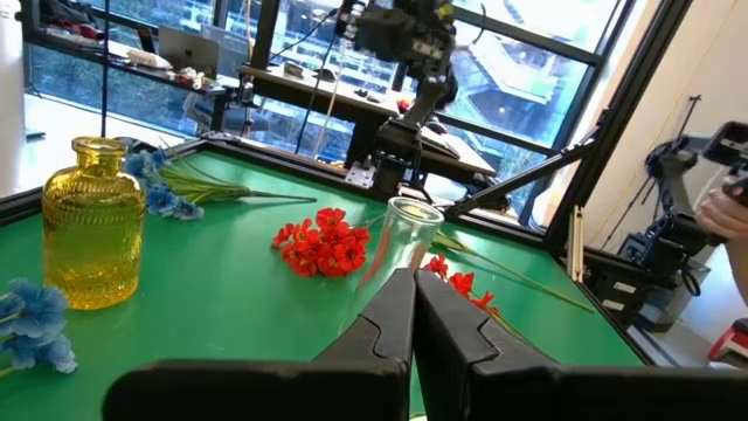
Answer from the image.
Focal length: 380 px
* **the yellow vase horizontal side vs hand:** Left.
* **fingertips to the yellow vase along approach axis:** 17 centimeters.
